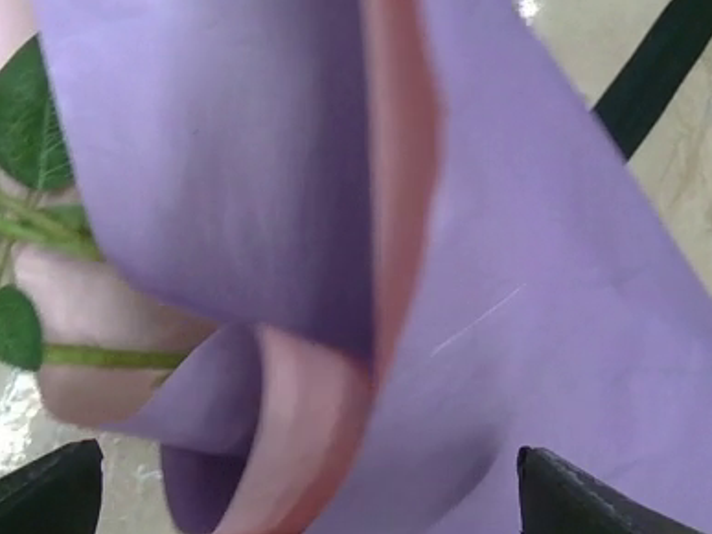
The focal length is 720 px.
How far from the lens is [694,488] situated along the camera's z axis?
0.204m

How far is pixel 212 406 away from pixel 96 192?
0.268ft

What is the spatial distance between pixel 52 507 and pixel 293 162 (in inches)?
4.71

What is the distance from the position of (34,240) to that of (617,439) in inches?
7.56

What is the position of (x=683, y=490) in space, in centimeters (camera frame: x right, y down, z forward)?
(9.4, 6.4, 20.1)

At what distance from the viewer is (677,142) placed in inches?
11.97

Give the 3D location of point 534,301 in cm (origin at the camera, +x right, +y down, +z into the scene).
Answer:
(3.8, 0.7, 15.3)

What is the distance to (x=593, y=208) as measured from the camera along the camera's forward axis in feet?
0.561

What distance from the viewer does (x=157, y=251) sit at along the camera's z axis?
0.224 metres

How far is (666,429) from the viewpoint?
0.191m

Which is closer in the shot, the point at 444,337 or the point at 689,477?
the point at 444,337

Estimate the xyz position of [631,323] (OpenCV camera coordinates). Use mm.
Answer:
(68, 14, 176)

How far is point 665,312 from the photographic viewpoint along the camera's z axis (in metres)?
0.187

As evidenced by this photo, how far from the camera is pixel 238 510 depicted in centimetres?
16.2

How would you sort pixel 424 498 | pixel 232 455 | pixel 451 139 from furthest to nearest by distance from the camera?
pixel 232 455 > pixel 424 498 > pixel 451 139

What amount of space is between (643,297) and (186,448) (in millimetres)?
130

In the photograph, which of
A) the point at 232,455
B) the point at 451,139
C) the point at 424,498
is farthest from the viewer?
the point at 232,455

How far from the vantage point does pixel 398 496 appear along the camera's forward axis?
0.160 metres

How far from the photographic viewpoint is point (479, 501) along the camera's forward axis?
17.2 cm

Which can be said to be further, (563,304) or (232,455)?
(232,455)

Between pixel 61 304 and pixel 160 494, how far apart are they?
8.1 centimetres

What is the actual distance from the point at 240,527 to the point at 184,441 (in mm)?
40
